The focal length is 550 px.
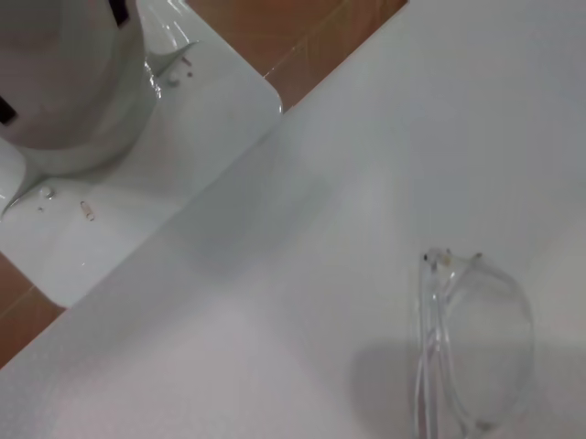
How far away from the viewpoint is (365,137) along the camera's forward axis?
216 millimetres

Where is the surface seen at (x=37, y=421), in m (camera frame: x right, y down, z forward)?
(-0.087, 0.066, 0.185)

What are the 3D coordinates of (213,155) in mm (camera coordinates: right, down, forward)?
(-107, -82, 696)

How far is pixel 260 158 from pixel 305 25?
88.5 cm

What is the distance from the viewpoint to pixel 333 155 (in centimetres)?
21.4

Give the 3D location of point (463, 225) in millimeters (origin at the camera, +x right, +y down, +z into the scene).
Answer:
(64, 2, 217)

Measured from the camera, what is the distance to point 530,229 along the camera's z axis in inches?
8.70

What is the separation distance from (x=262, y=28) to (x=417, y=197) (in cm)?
87.2

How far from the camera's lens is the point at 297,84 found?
1.01 metres

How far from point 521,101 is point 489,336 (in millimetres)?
96

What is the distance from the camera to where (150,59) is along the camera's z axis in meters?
0.71

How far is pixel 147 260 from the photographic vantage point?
198mm

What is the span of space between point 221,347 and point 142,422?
3.6 centimetres

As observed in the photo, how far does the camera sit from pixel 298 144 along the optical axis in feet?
0.69

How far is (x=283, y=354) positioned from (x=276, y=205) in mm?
55

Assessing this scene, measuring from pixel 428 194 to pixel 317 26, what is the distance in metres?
0.88

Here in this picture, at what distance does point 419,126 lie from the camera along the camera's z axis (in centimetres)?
22.0

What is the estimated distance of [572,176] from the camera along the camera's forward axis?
0.23 metres
